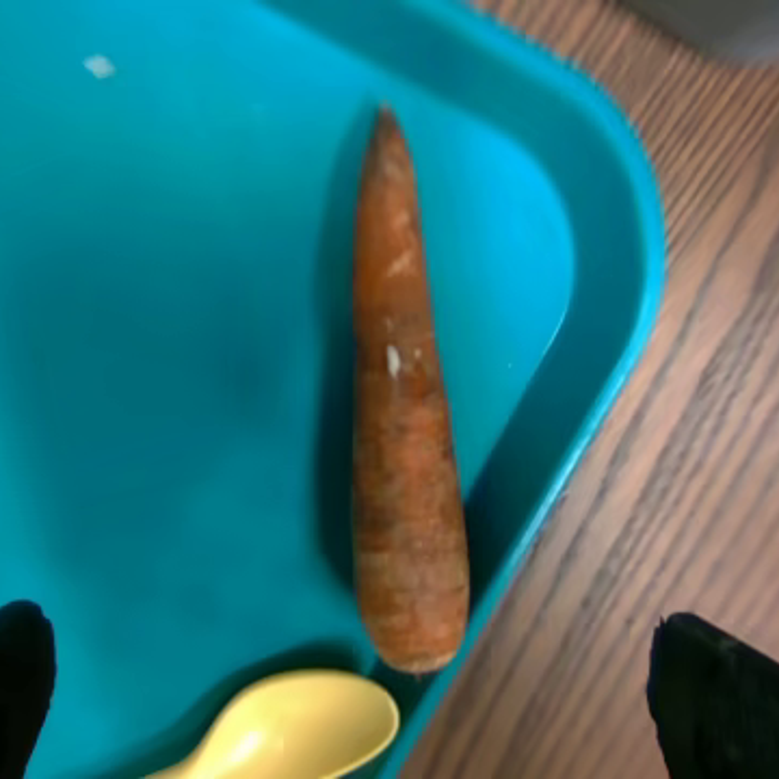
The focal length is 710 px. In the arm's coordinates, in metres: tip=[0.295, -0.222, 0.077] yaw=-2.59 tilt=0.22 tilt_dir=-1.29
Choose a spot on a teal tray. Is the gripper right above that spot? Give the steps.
Teal tray: at (9, 249)
Going straight down, the gripper lands at: (332, 449)
Error right in the image ≈ -0.072 m
Error up in the image ≈ 0.048 m
Image right, in the arm's axes = (cos(yaw), sin(yaw)) = (cos(-2.59), sin(-2.59)) = (-0.852, -0.524)
Image up, in the arm's axes = (-sin(yaw), cos(yaw)) = (0.524, -0.852)
Move = error right · image right + error up · image up = -0.072 · (-0.852, -0.524) + 0.048 · (0.524, -0.852) = (0.086, -0.003) m
Goal = tip + move = (0.295, -0.222) + (0.086, -0.003) = (0.381, -0.225) m
Distance to move = √(0.086² + (-0.003)²) = 0.086 m
Lined up (within 0.02 m)? 0.086 ≥ 0.02, so no
